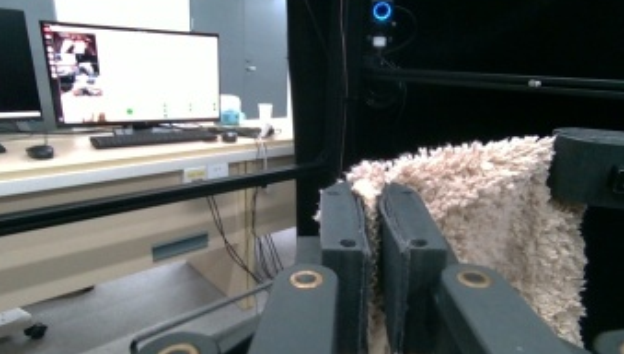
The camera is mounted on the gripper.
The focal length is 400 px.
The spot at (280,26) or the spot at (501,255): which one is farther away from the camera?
The spot at (280,26).
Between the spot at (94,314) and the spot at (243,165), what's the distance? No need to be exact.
Approximately 0.9 m.
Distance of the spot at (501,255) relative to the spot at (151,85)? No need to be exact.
Approximately 1.7 m.
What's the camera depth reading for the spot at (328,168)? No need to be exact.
Approximately 1.4 m.
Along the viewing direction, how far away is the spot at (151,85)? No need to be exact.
Approximately 1.6 m.
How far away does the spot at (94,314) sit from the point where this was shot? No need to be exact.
Approximately 1.7 m.
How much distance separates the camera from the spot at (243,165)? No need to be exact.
Approximately 1.6 m.
